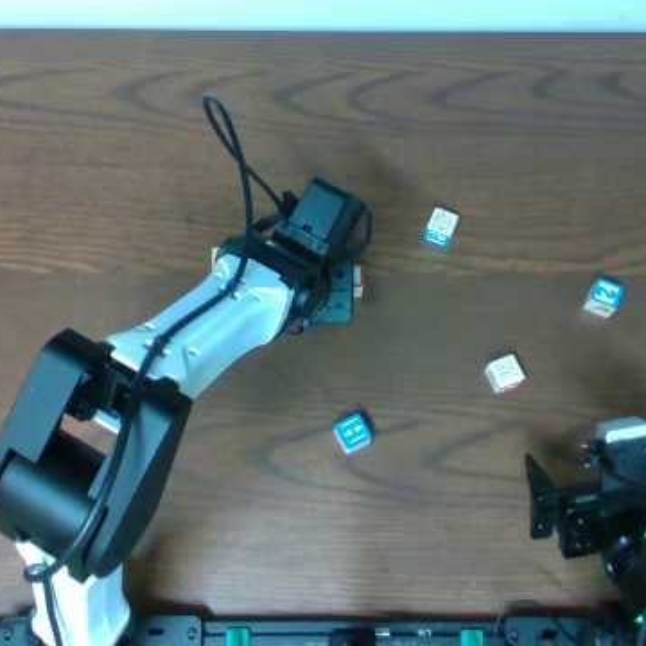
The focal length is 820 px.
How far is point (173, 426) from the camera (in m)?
0.47
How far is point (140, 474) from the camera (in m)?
0.47
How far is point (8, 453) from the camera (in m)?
0.48
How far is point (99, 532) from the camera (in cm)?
47.5
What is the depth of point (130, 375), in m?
0.49
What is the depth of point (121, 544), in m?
0.50
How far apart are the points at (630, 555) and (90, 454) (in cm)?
44.6
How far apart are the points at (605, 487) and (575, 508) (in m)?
0.04
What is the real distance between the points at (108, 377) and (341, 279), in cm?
37.1
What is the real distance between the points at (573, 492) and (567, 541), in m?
0.05
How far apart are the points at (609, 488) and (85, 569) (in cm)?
45.6
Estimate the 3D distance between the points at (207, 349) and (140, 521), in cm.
11.6
